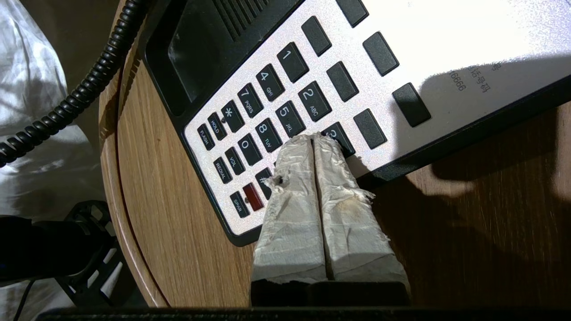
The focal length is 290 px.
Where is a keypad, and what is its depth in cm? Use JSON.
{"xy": [312, 97], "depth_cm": 12.2}
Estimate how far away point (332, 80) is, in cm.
11.7
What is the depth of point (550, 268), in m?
0.130
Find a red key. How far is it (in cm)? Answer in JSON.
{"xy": [248, 188], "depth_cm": 15.5}
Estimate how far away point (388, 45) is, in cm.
10.3
